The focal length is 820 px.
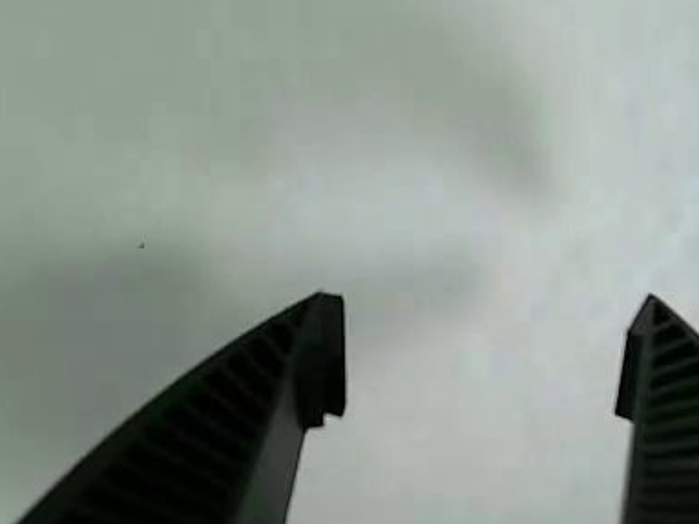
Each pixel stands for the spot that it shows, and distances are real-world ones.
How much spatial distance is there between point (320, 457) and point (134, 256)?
0.054 meters

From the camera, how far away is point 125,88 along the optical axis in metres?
0.151

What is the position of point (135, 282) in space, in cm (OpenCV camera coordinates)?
(-4.1, 0.4, 16.1)

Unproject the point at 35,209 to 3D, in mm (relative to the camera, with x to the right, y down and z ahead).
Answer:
(-60, -10, 160)

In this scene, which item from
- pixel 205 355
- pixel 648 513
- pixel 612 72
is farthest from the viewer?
pixel 205 355

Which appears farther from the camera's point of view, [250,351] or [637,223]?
[637,223]

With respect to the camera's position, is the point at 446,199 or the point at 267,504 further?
the point at 446,199

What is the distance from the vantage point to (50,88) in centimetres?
15.3

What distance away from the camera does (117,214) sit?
0.519 ft

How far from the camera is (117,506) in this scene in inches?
3.60

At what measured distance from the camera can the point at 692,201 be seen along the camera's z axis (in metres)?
0.146

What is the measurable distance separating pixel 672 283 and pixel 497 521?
58 millimetres

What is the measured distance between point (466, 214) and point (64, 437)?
9.3 cm

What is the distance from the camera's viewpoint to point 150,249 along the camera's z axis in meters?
0.159

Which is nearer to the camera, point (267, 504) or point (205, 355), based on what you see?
point (267, 504)

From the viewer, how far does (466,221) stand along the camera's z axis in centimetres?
15.1

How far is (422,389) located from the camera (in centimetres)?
16.1

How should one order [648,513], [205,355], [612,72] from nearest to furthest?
[648,513] → [612,72] → [205,355]

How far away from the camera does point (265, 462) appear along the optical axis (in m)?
0.102

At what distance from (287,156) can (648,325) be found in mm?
70

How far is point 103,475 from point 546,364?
90 mm

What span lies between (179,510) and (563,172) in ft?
0.295

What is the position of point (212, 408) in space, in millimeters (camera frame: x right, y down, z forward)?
(-17, 19, 108)
